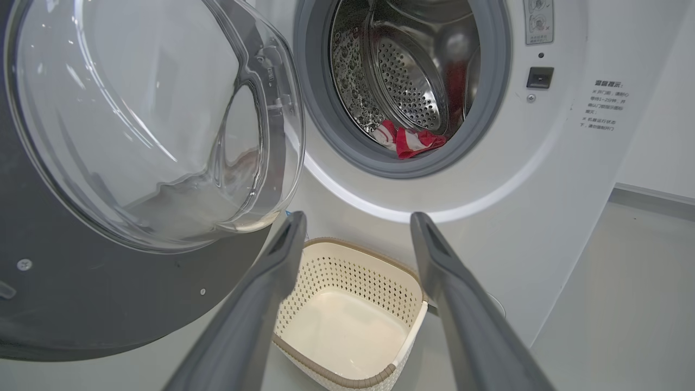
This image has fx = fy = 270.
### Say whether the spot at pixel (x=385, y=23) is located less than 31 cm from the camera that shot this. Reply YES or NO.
NO

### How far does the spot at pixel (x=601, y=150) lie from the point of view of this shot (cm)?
approx. 24.4 cm

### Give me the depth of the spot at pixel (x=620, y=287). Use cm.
approx. 52.9 cm

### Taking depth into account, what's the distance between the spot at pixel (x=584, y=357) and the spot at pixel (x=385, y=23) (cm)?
approx. 77.4 cm

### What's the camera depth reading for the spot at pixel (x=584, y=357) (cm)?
approx. 43.0 cm

